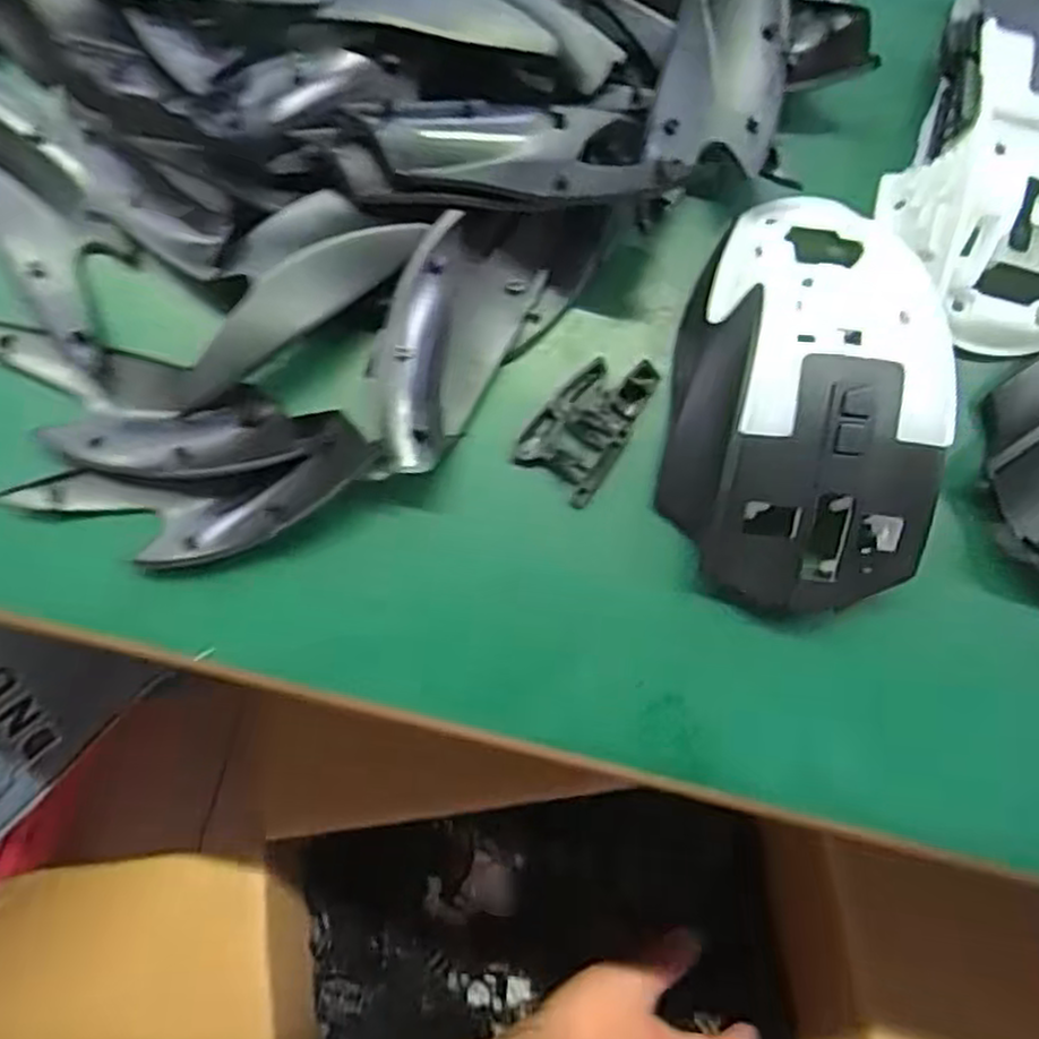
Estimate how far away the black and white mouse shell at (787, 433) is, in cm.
22.0
